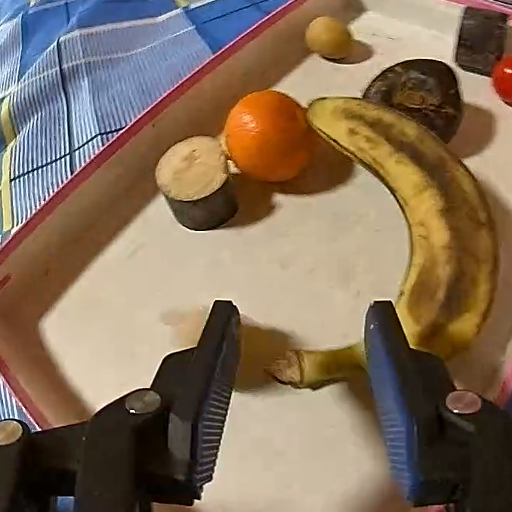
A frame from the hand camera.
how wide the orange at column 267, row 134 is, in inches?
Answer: 1.5 inches
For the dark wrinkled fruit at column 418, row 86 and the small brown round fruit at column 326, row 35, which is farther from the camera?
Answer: The small brown round fruit
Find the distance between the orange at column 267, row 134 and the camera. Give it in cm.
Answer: 18.7 centimeters
